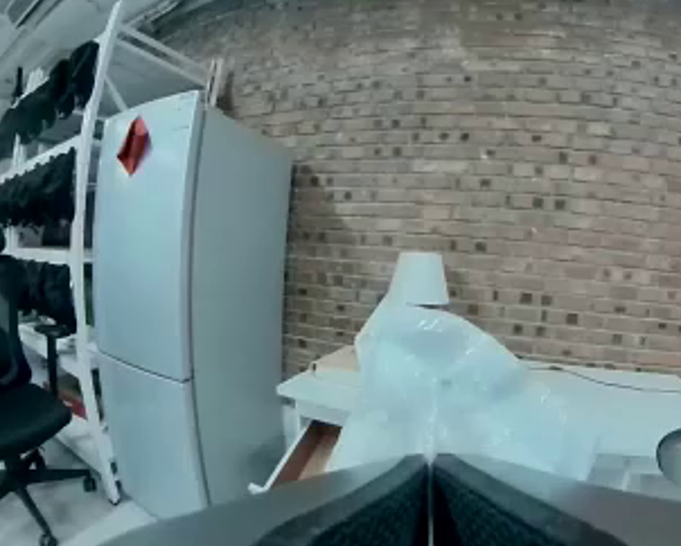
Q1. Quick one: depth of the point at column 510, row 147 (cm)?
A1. 111.1

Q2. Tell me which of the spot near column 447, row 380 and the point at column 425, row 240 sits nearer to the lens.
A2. spot near column 447, row 380

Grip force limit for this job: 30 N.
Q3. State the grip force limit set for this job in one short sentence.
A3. The grip force limit is 30 N.

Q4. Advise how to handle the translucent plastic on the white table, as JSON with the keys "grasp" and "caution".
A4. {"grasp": "pinch a loose fold gently and lift slowly", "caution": "avoid snagging or tearing it, and keep clear of the lamp beside it"}

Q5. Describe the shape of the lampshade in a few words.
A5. A tapered cone with a flat top

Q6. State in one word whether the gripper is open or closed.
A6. Closed

